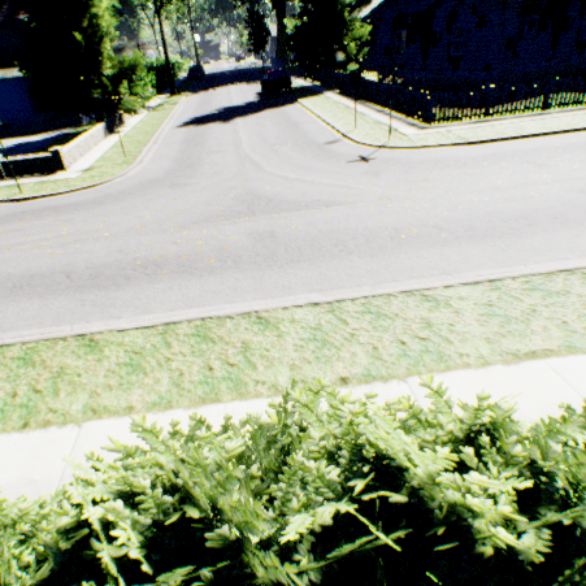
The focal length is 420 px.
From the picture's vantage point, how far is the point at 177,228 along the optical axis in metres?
10.4

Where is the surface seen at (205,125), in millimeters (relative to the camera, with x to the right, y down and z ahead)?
(-5143, -9787, 24010)

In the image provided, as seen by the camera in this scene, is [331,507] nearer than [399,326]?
Yes

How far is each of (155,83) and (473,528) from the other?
49236 millimetres

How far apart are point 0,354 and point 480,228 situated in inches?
367

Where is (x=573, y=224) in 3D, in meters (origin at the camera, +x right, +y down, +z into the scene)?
(5.73, -1.42, 9.01)

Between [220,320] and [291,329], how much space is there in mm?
1197

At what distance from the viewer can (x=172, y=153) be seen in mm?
18152

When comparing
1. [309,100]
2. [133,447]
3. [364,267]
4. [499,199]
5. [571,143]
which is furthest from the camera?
[309,100]

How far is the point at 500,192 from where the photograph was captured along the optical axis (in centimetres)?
1083

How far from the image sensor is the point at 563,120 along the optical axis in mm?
16777

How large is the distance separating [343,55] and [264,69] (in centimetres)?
3340

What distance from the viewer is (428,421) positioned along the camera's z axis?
3274 mm

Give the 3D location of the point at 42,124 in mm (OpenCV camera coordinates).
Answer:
(-18011, -12116, 28628)

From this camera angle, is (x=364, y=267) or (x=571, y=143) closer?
(x=364, y=267)

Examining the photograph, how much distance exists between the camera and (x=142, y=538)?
8.90ft

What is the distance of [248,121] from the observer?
78.1 feet

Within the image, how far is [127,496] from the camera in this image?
2997 millimetres

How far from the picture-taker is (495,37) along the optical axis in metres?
23.7

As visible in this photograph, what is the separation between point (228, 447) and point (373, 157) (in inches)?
524

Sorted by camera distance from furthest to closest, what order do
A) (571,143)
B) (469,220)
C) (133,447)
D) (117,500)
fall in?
(571,143), (469,220), (133,447), (117,500)

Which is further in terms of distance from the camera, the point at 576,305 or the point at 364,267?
the point at 364,267

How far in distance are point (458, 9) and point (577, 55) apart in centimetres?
855
